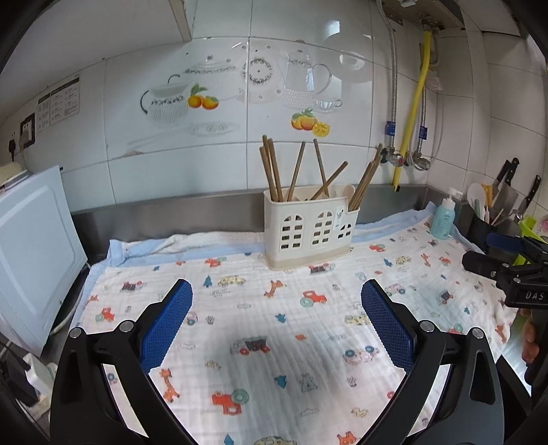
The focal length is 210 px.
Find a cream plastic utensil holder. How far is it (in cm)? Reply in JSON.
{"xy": [303, 232], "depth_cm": 38.0}
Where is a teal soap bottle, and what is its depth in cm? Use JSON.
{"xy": [444, 217], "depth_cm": 48.7}
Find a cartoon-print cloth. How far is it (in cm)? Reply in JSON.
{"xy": [273, 357], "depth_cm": 23.8}
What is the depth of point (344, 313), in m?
0.306
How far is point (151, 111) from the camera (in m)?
0.340
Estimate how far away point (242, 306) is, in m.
0.317
